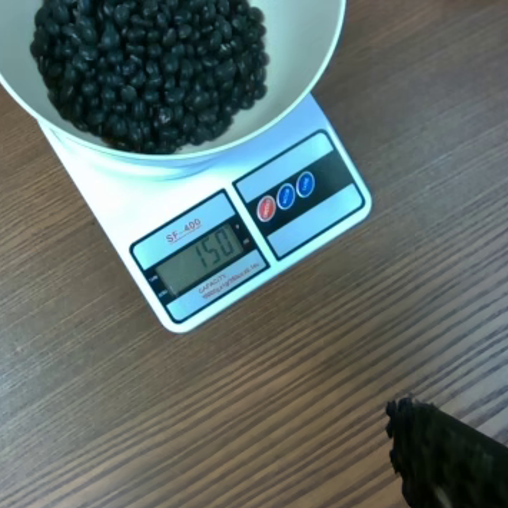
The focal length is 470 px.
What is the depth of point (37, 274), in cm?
29.1
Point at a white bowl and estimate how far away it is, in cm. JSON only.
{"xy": [302, 20], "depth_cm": 23.8}
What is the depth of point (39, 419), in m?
0.284
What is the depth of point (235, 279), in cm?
28.1
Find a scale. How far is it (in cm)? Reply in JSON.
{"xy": [209, 229], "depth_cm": 27.8}
